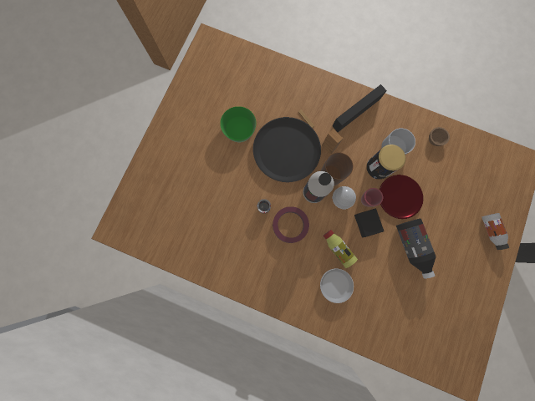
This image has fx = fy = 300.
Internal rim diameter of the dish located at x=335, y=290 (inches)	4
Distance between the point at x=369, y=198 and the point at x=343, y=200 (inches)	4
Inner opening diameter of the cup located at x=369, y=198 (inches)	2
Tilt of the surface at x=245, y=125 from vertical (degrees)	90
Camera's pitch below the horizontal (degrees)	80
